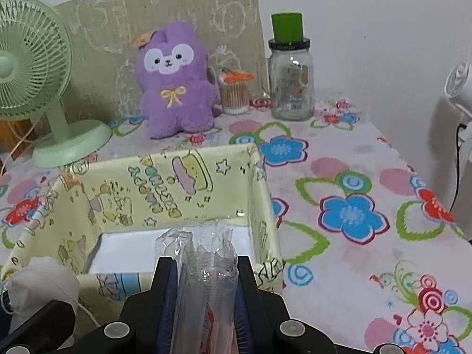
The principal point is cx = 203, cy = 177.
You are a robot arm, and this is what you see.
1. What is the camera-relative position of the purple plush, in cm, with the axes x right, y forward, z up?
(-5.4, 54.7, 19.9)
